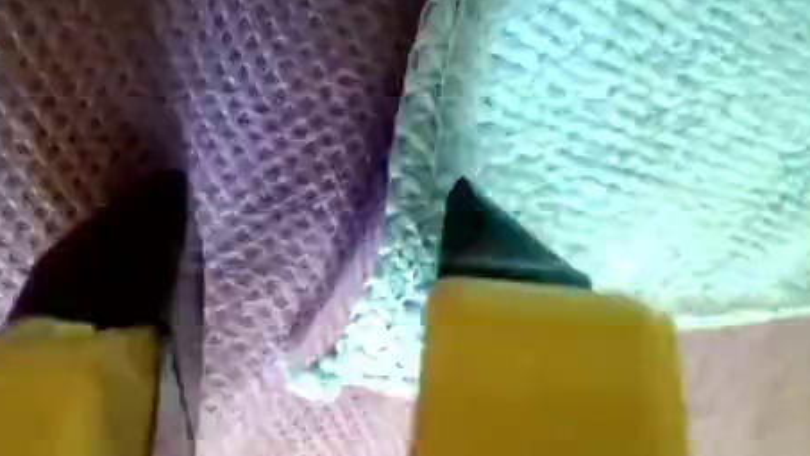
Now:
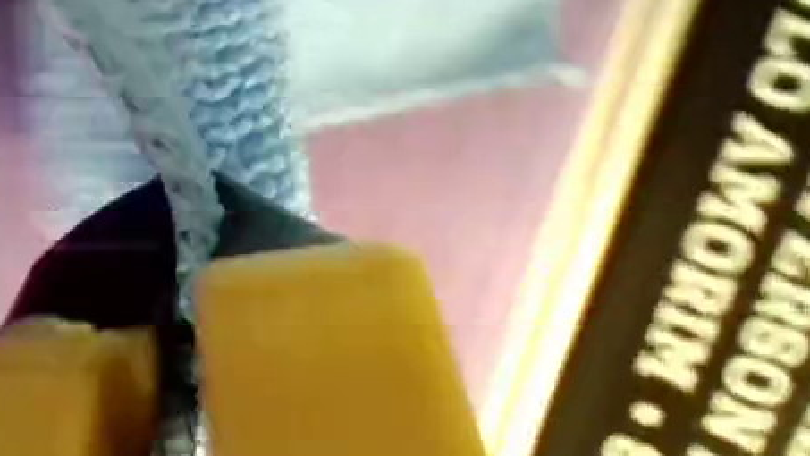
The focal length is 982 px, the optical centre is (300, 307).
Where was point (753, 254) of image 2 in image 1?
out of view
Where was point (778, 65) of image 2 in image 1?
out of view
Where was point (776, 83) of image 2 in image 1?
out of view
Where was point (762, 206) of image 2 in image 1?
out of view
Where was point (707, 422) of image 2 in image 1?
out of view
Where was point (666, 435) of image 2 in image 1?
out of view
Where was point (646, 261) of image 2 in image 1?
out of view
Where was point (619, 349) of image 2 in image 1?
out of view
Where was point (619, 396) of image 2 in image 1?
out of view
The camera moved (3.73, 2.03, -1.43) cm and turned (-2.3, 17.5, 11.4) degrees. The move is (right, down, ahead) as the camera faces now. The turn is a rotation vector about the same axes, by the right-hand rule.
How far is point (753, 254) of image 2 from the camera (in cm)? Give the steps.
In image 1: out of view, so can't triangulate
Estimated depth ≈ 49.6 cm
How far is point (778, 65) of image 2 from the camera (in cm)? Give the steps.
In image 1: out of view, so can't triangulate
Estimated depth ≈ 47.1 cm
